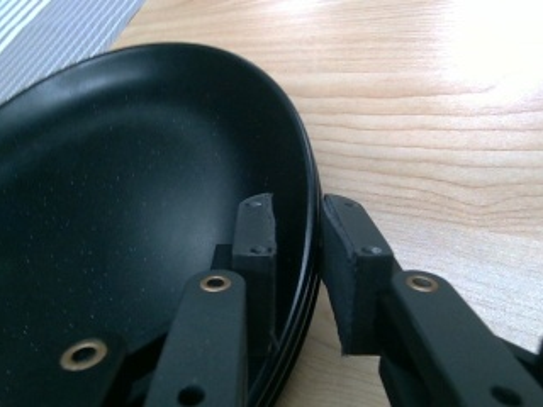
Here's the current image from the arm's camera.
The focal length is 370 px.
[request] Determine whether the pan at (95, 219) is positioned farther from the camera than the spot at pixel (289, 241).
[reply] Yes
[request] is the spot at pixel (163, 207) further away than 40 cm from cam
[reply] No
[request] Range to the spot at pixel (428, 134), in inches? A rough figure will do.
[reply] Approximately 7 in
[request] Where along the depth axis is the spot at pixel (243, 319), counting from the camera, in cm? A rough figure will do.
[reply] Approximately 6 cm
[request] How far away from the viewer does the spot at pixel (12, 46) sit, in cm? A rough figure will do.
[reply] Approximately 36 cm
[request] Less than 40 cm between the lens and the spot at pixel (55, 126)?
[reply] Yes
